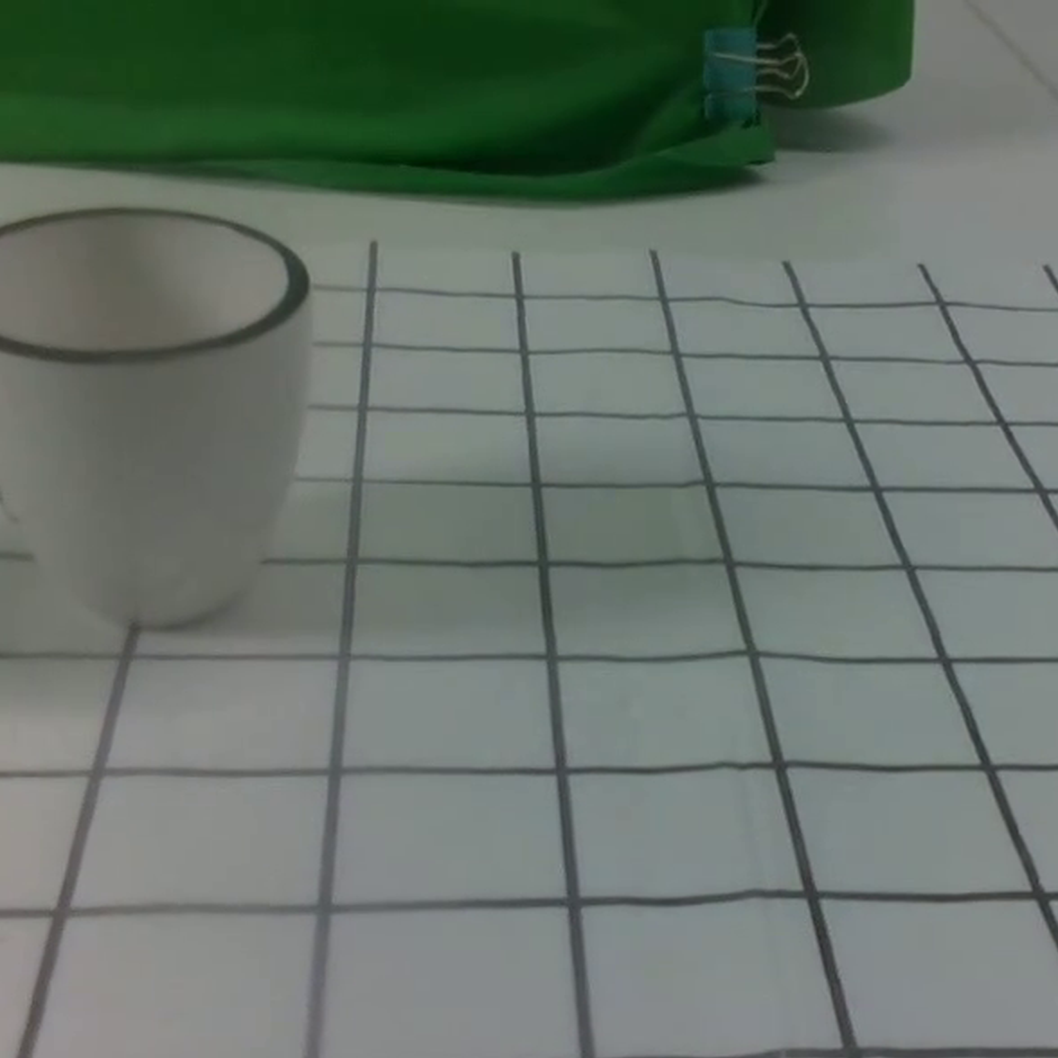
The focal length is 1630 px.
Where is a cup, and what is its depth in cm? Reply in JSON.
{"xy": [125, 317], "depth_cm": 37.7}
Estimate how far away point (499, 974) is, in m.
0.301
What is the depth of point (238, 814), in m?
0.329
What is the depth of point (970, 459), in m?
0.472
